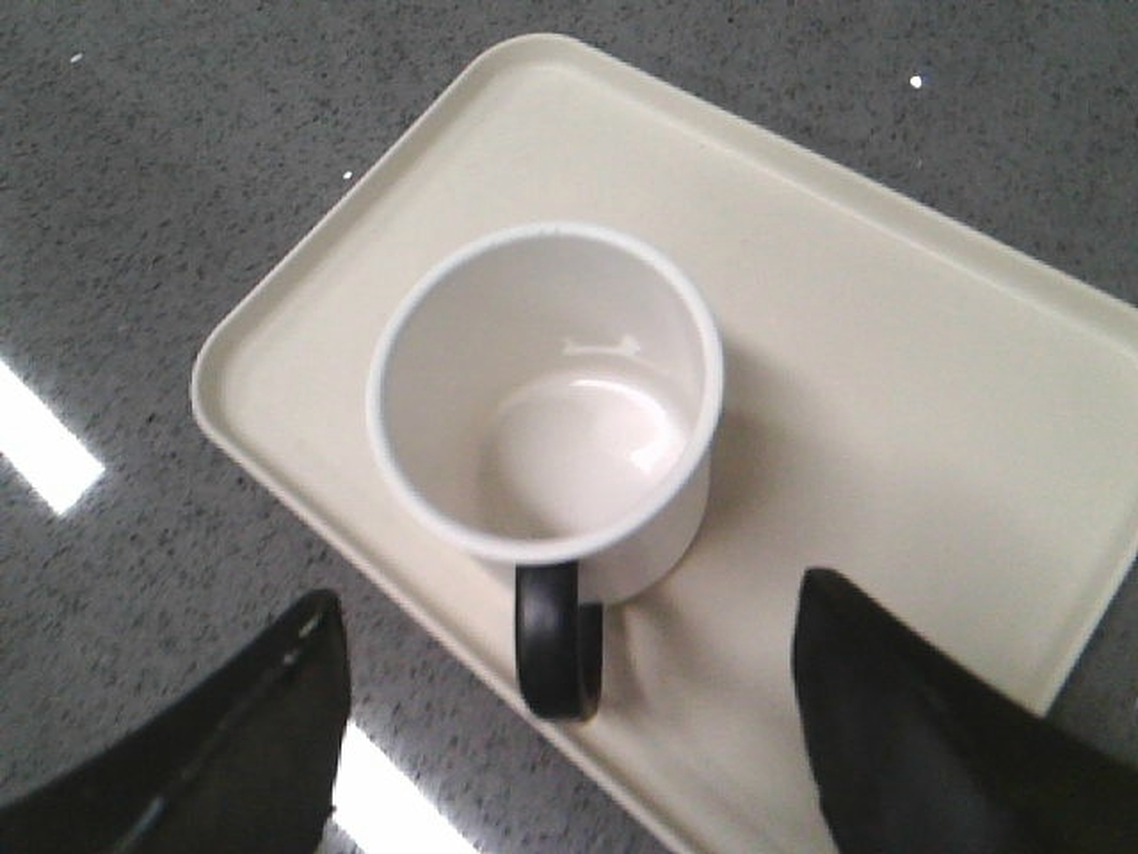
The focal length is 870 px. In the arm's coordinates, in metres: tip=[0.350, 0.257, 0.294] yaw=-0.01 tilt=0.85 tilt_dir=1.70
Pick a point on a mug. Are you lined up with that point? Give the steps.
Mug: pixel (546, 378)
Going straight down, the gripper lands at: (680, 770)
Error right in the image: about -0.037 m
Error up in the image: about 0.132 m
Image right, in the arm's axes = (cos(yaw), sin(yaw)) = (cos(-0.01), sin(-0.01)) = (1.000, -0.010)
Image up, in the arm's axes = (-sin(yaw), cos(yaw)) = (0.010, 1.000)
Move = error right * image right + error up * image up = -0.037 * (1.000, -0.010) + 0.132 * (0.010, 1.000) = (-0.036, 0.132) m
Target = tip + move = (0.350, 0.257) + (-0.036, 0.132) = (0.314, 0.389) m
Distance to move = sqrt((-0.036)^2 + 0.132^2) = 0.137 m
Lined up (within 0.02 m)? 0.137 >= 0.02, so no
